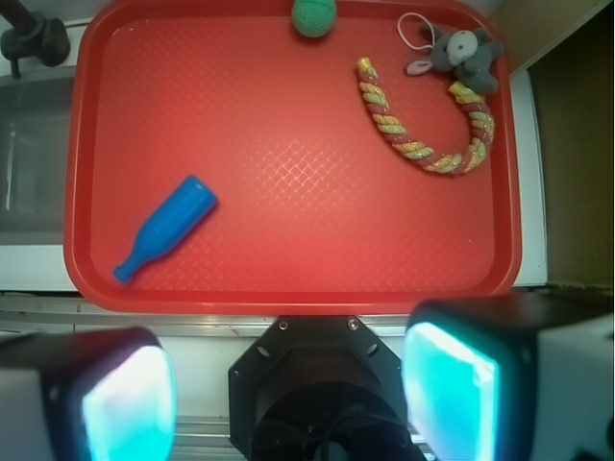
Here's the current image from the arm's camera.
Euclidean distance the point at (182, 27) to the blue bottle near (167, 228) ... 206 mm
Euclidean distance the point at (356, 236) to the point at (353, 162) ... 70 mm
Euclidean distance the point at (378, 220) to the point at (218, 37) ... 239 mm
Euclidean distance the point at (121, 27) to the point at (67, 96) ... 90 mm
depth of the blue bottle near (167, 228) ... 270 mm
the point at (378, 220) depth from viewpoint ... 298 mm
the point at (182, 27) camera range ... 306 mm
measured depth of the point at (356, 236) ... 297 mm
